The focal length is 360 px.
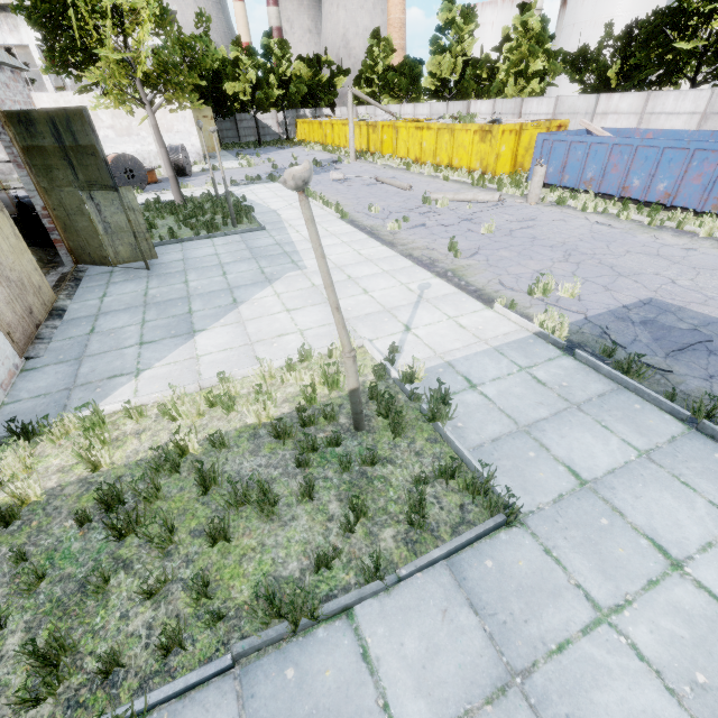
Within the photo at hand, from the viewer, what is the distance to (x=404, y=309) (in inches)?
313

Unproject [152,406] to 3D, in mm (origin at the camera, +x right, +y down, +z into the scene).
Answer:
(-3234, 745, 5609)

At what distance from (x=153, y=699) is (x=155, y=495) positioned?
6.55 feet

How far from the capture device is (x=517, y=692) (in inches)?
108

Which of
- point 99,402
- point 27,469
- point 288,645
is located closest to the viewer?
point 288,645

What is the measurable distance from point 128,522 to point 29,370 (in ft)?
15.5

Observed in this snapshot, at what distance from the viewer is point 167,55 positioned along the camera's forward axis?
1452 centimetres

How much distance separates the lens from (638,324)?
702 centimetres

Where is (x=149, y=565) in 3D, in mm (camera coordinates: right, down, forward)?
(-2112, 2089, 3623)

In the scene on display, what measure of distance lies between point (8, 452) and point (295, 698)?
4.57 metres

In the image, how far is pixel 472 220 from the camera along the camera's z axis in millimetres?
13398

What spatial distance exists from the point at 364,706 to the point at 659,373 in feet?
20.3

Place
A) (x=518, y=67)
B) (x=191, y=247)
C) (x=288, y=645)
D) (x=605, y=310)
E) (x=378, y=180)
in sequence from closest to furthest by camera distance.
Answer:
(x=288, y=645), (x=605, y=310), (x=191, y=247), (x=378, y=180), (x=518, y=67)

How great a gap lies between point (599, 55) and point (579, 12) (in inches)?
1418

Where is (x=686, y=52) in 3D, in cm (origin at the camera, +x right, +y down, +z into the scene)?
(1657, -1554, 1819)

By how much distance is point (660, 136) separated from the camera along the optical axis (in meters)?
16.5

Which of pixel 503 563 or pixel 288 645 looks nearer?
pixel 288 645

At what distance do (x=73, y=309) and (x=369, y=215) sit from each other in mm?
10650

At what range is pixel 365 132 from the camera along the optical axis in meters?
32.2

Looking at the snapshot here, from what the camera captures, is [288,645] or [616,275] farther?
[616,275]

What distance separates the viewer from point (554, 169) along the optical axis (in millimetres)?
17078

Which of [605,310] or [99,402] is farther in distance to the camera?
[605,310]

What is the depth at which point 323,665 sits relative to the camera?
9.58 feet
